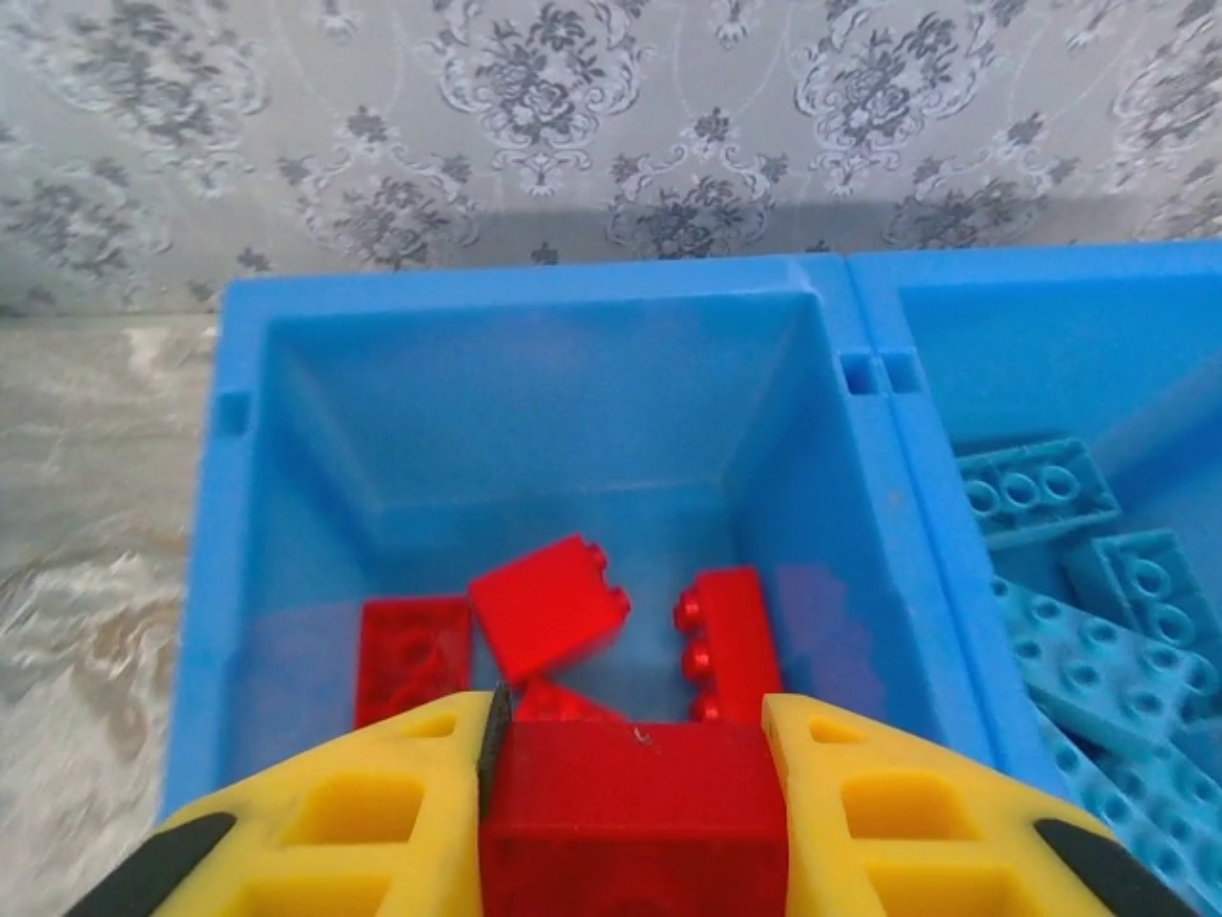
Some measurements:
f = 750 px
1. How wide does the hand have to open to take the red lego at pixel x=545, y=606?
0.039 m
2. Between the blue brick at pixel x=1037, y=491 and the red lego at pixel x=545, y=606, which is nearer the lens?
the red lego
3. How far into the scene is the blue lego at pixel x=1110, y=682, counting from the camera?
0.220 m
